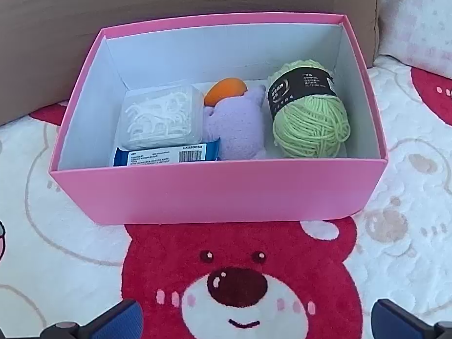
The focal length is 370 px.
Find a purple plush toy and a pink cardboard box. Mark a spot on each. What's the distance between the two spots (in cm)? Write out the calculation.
Purple plush toy: at (234, 122), depth ~ 37.1 cm
Pink cardboard box: at (199, 50), depth ~ 39.8 cm
Offset in the image plane ~ 10.9 cm
Depth offset = 39.8 - 37.1 = 2.7 cm
Total distance = sqrt(offset in the image plane**2 + depth offset**2) = sqrt(10.9**2 + 2.7**2) = 11.2 cm
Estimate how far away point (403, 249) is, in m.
0.349
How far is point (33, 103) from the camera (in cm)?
41.8
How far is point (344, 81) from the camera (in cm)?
38.3
